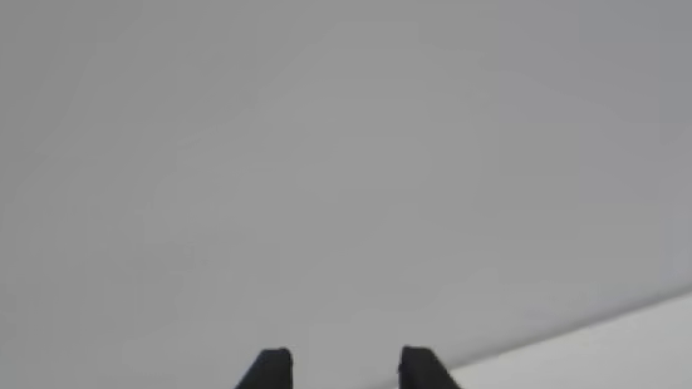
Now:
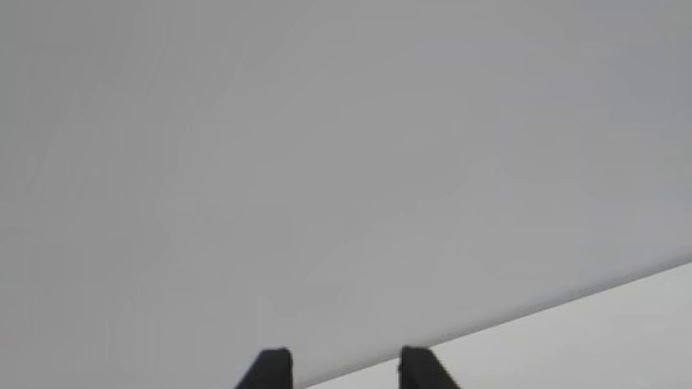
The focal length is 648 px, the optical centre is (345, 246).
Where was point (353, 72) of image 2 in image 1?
[432, 58]
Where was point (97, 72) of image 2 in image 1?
[175, 71]
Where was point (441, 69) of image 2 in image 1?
[526, 50]
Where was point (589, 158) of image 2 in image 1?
[688, 139]
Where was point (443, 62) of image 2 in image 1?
[529, 42]
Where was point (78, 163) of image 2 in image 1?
[158, 164]
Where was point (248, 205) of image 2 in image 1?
[325, 200]
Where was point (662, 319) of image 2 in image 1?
out of view
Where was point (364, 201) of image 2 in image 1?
[445, 193]
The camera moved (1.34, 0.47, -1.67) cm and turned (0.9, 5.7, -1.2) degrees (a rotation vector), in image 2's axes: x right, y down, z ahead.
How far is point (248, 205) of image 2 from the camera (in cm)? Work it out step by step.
Match in image 1: (325, 200)
Lens distortion: small
With the camera's turn undone = (325, 200) rotated by (-0.9, -5.7, 1.2) degrees = (261, 209)
Parallax in x = 261 − 248 = 13 px
Pixels from centre = 261 − 345 = -84 px
Depth = (focal length × move right − pixels from centre × move ahead) / parallax = (648 × 1.34 − (-84) × (-1.67)) / 13 = (868.32 − 140.28) / 13 = 728.04 / 13 = 56.0 cm
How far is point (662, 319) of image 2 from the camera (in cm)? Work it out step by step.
Match in image 1: out of view, so can't triangulate
Depth ≈ 71.3 cm
